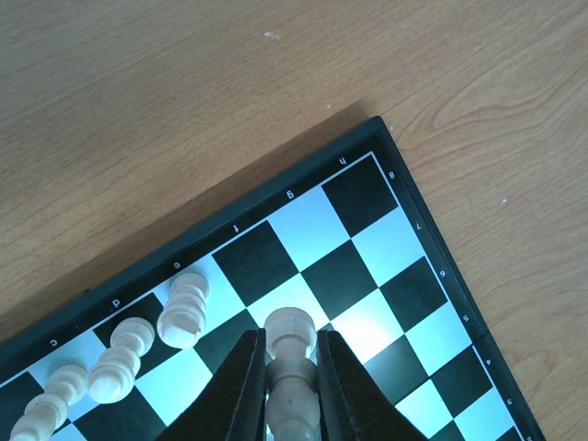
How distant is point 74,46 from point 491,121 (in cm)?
22.9

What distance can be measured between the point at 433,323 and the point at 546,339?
103 mm

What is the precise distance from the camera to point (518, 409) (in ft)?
0.72

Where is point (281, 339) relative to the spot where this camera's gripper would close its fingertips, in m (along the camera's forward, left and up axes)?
(0.008, 0.003, 0.001)

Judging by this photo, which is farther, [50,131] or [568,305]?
[568,305]

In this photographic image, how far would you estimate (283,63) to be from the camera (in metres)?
0.19

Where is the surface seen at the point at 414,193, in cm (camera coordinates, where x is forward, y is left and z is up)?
(19.2, -6.6, 1.6)

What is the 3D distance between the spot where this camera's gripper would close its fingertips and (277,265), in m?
0.08

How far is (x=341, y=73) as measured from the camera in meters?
0.19

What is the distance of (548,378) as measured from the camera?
0.24 metres

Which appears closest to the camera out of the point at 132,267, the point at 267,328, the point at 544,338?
the point at 267,328

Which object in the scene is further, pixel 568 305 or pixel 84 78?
pixel 568 305

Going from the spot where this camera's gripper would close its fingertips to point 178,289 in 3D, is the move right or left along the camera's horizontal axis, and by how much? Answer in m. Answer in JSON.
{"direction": "left", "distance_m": 0.049}

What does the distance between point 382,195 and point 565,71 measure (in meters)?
0.15

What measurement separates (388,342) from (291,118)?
0.13 m

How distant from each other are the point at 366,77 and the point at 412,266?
10.7 centimetres

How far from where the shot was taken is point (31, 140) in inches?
6.48

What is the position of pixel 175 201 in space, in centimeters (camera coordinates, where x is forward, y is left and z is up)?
(18.1, 5.8, 1.0)

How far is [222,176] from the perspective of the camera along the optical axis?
7.28 inches

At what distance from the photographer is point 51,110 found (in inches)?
6.51

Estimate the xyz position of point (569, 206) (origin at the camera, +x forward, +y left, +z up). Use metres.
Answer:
(0.234, -0.184, 0.011)

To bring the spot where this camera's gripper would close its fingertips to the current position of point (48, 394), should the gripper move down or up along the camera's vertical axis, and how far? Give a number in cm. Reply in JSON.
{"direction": "down", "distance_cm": 3.3}

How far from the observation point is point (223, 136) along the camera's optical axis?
183mm

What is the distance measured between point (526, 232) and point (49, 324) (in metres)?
0.27

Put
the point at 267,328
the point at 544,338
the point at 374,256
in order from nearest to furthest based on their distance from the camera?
the point at 267,328 < the point at 374,256 < the point at 544,338

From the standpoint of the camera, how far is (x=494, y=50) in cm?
21.2

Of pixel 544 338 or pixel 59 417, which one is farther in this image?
pixel 544 338
